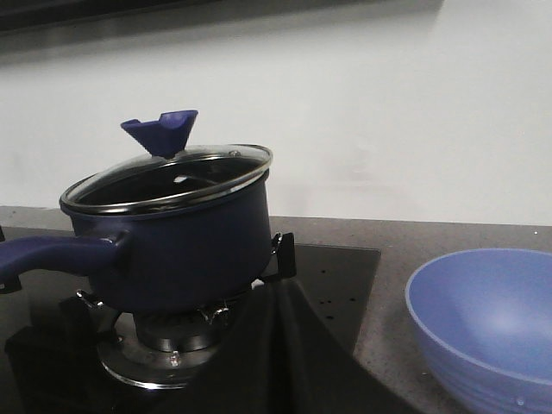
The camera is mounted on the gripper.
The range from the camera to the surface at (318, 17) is 54.3 cm.
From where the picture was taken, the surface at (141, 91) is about 65.7 cm away.
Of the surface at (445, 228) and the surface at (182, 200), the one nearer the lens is the surface at (182, 200).
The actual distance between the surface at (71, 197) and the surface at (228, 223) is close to 12.2 cm.
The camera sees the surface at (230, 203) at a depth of 30.3 cm.
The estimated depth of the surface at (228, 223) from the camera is 30.5 cm.
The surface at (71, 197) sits 31.9 cm from the camera.
